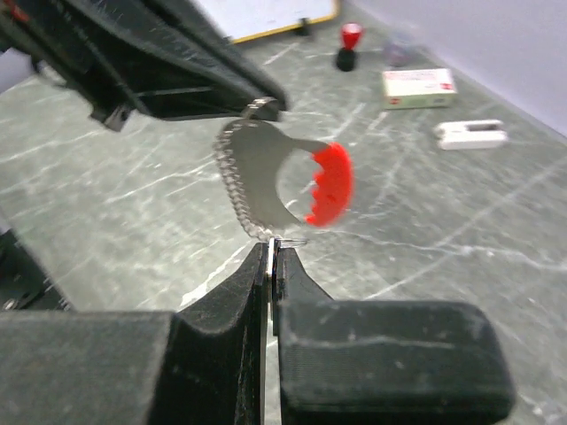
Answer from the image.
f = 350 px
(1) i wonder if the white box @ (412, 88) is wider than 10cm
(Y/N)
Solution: N.
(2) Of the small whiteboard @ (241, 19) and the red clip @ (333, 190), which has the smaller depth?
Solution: The red clip.
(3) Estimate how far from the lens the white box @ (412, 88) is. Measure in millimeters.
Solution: 565mm.
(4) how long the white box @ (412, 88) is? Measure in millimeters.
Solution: 118mm.
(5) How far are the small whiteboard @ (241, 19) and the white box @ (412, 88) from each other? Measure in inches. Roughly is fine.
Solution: 13in.
